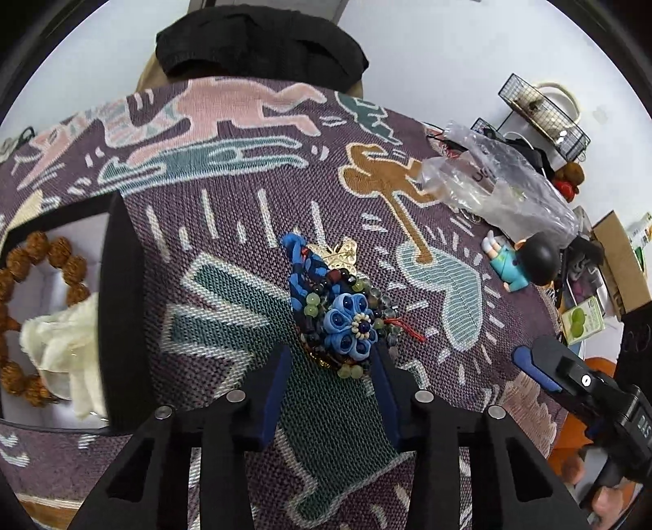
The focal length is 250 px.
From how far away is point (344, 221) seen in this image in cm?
21.1

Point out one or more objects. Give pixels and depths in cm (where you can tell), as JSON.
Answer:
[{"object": "black jewelry box", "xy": [118, 310], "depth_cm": 8.3}, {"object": "brown bead bracelet", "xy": [29, 294]}, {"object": "blue fabric flower brooch", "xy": [351, 326], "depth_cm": 13.8}, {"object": "patterned woven cloth", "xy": [228, 228], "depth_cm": 17.1}]

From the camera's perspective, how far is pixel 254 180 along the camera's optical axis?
0.661 feet

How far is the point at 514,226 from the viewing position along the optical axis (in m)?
0.25

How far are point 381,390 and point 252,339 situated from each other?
83mm

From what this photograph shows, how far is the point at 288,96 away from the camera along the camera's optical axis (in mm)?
274

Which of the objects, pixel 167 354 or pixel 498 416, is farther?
pixel 167 354

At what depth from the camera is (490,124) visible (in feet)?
1.75

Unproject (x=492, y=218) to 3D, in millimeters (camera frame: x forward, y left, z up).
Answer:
(245, -195, 77)

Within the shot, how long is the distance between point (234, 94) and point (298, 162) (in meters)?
0.15

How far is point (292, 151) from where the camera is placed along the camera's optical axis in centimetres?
23.9

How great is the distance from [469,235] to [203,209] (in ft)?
0.97

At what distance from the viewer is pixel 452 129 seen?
0.972ft

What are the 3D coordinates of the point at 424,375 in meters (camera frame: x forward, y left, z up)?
(0.164, -0.069, -0.067)

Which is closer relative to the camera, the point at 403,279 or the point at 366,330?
the point at 366,330

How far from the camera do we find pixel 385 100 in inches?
35.59

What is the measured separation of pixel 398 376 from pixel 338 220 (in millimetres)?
151

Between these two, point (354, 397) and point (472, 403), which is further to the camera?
point (472, 403)
